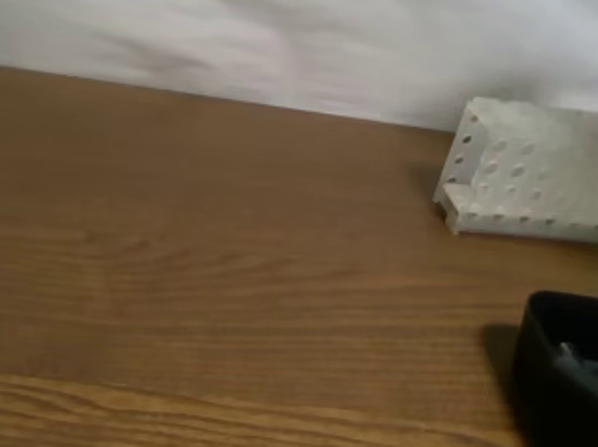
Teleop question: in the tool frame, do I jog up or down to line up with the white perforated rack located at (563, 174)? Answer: You'd move down.
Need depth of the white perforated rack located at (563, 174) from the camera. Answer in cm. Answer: I'd estimate 45.7 centimeters.
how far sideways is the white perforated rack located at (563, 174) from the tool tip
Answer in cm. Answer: About 22.9 centimeters to the right.
